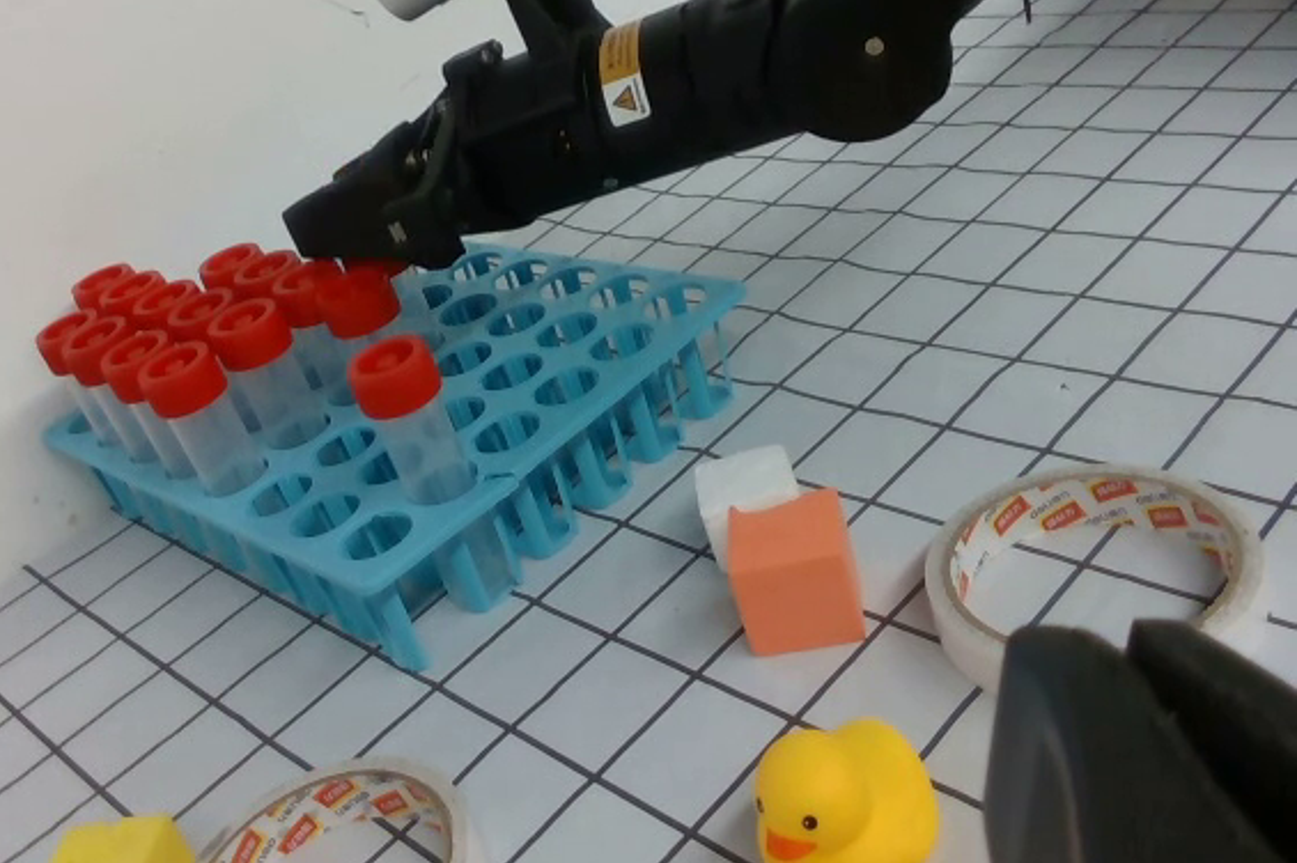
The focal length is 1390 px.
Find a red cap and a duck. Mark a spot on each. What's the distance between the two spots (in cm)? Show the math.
Red cap: pixel (391, 375), depth ≈ 45.0 cm
Duck: pixel (845, 795), depth ≈ 33.5 cm
Offset in the image plane ≈ 15.9 cm
Depth offset = 45.0 - 33.5 = 11.5 cm
Total distance = √(offset in the image plane² + depth offset²) = √(15.9² + 11.5²) = 19.6 cm
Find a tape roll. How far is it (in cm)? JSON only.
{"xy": [1038, 506], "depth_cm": 43.9}
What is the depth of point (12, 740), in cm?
52.6
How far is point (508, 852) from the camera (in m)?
0.397
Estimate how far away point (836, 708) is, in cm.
40.6
